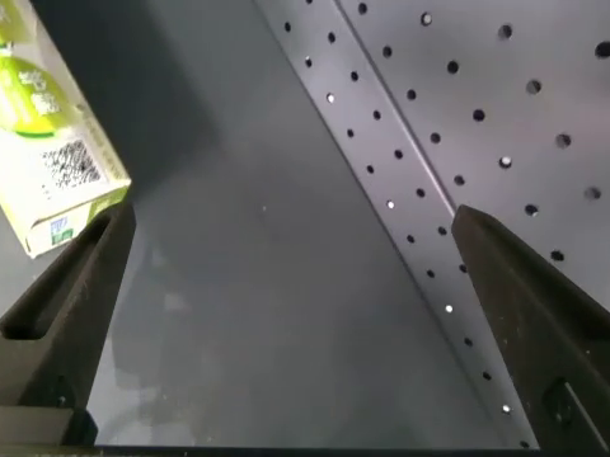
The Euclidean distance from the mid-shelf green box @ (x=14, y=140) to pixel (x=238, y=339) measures 14.4 centimetres.
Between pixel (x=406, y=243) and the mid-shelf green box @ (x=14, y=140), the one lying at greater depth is pixel (x=406, y=243).
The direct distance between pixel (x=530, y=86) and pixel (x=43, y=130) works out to 19.1 centimetres.
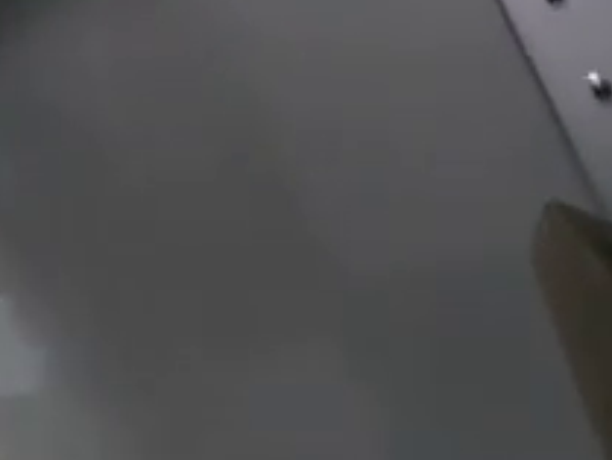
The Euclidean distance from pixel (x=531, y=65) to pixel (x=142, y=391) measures 12.7 centimetres.
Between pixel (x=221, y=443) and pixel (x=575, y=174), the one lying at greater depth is pixel (x=575, y=174).
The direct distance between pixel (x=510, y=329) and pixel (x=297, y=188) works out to 6.8 centimetres.
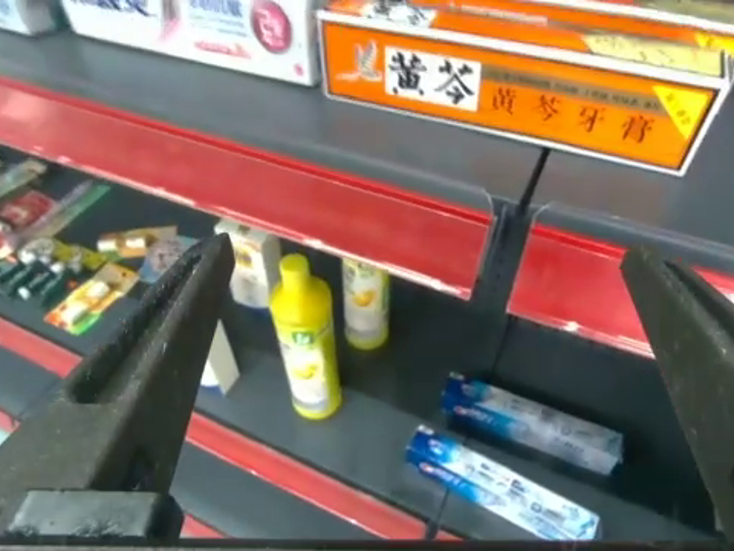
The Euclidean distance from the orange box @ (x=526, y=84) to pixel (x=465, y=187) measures 6.1 centimetres.
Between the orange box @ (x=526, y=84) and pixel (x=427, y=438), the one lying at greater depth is pixel (x=427, y=438).
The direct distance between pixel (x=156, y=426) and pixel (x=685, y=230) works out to 21.0 centimetres.
